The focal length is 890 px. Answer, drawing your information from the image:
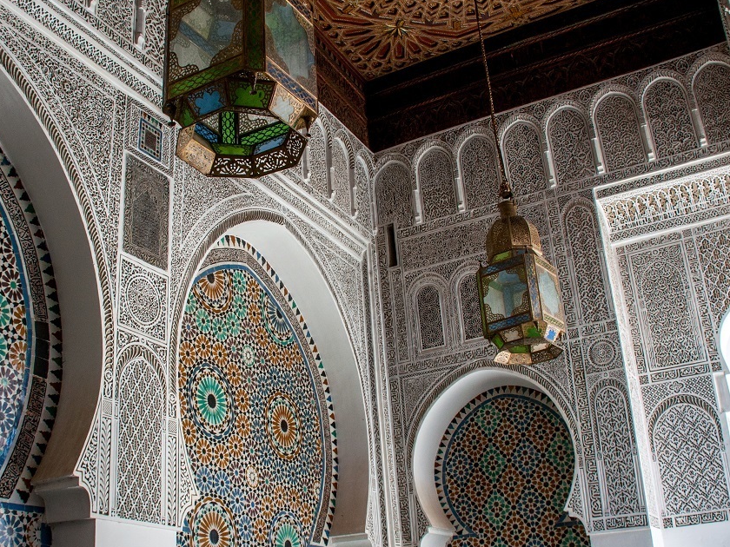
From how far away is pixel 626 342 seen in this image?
4.68 metres

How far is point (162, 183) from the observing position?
358 cm

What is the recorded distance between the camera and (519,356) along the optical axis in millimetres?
3773

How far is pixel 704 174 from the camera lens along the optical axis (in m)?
4.68

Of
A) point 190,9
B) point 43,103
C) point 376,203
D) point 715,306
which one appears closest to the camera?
point 190,9

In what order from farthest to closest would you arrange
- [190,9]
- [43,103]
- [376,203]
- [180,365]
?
[376,203]
[180,365]
[43,103]
[190,9]

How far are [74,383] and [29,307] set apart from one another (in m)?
0.31

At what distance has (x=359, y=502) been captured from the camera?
4635 millimetres

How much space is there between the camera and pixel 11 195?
3106 millimetres

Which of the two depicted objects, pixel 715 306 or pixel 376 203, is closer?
pixel 715 306

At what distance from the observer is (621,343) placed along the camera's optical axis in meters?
4.62

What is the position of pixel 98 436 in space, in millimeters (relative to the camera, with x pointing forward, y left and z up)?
(2934, 872, -533)

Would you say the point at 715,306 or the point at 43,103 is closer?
the point at 43,103

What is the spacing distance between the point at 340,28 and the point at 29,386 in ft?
9.57

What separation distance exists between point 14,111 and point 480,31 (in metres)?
2.46

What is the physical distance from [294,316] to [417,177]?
1.24 metres

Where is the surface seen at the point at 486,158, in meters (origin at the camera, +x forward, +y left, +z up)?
(5.27, -0.72, 0.69)

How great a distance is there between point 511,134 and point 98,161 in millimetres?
2744

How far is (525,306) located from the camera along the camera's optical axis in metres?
3.45

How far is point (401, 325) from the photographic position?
17.2 feet

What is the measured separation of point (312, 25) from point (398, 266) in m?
3.06

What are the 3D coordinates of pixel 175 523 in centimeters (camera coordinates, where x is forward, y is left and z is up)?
(321, 68, -90)

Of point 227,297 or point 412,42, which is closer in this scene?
point 227,297
